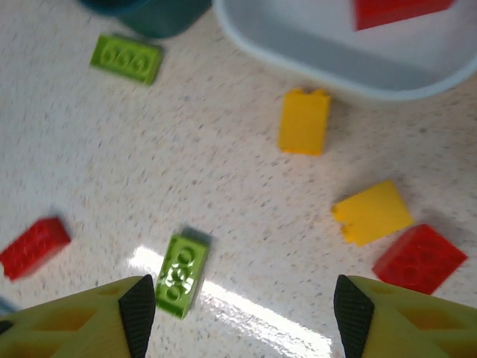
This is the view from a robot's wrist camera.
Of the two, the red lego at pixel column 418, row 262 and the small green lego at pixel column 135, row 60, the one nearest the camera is the red lego.
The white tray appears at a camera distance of eight inches.
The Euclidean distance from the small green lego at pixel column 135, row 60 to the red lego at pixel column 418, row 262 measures eleven inches.
